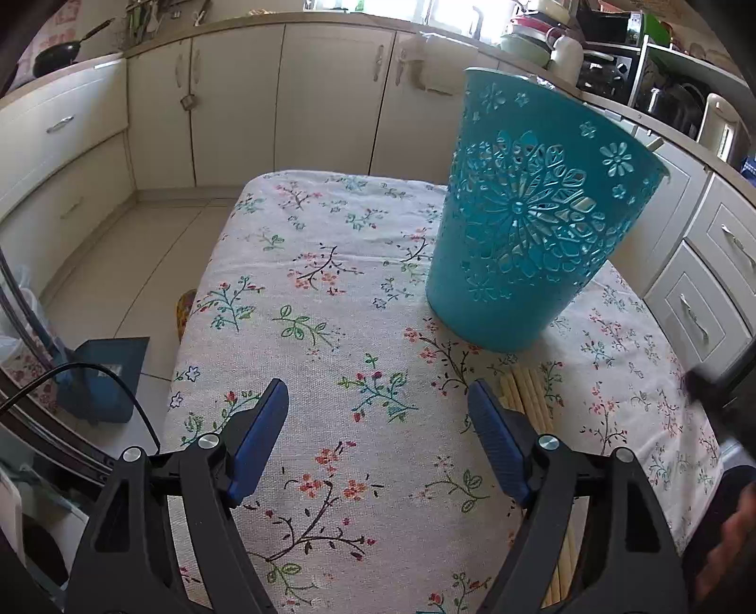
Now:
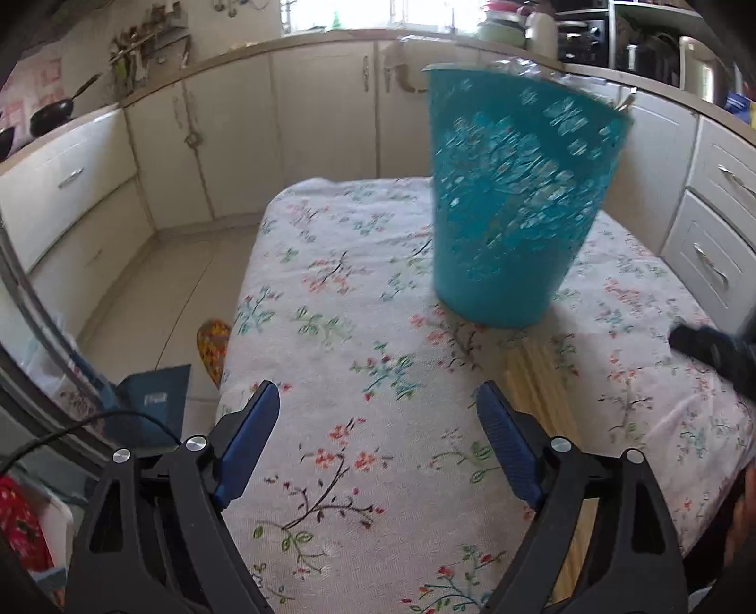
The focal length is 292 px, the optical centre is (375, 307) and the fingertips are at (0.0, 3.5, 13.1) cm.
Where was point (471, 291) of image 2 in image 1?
[473, 311]
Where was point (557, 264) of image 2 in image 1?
[566, 297]
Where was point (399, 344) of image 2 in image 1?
[391, 359]
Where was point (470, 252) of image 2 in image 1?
[483, 272]
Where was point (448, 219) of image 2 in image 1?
[466, 234]
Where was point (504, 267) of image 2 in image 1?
[515, 293]
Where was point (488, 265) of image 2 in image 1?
[498, 288]
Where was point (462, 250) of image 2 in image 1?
[472, 268]
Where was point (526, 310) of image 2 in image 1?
[521, 335]
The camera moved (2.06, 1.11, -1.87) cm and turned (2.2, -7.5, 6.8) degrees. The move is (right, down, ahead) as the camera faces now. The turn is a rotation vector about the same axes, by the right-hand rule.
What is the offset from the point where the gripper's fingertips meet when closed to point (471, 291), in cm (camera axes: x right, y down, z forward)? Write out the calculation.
Match in image 1: (473, 311)
Lens distortion: small
Without the rotation = (473, 311) rotated by (-2.2, 7.5, -6.8) degrees = (518, 308)
Shift in x = 518 - 471 = 47 px
Pixels from centre = 518 - 375 = 143 px
Depth = (focal length × move right - pixels from centre × move ahead) / shift = (292 × 2.06 - 143 × (-1.87)) / 47 = (601.52 - (-267.41)) / 47 = 868.93 / 47 = 18.5 cm
Right of the camera ≈ 6.3 cm
Down from the camera ≈ -1.1 cm
From the fingertips = (right, down, depth) - fingertips = (6.3, -1.1, 18.5) - (0.0, 3.5, 13.1) = (6.3, -4.6, 5.4) cm
Between the fingers? no
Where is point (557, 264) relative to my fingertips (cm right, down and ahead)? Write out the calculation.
Match in image 1: (566, 297)
Lens distortion: too large to triangulate
Depth ≈ 14.9 cm
Right of the camera ≈ 10.9 cm
Down from the camera ≈ -2.5 cm
From the fingertips = (right, down, depth) - fingertips = (10.9, -2.5, 14.9) - (0.0, 3.5, 13.1) = (10.9, -6.0, 1.8) cm
Between the fingers? no
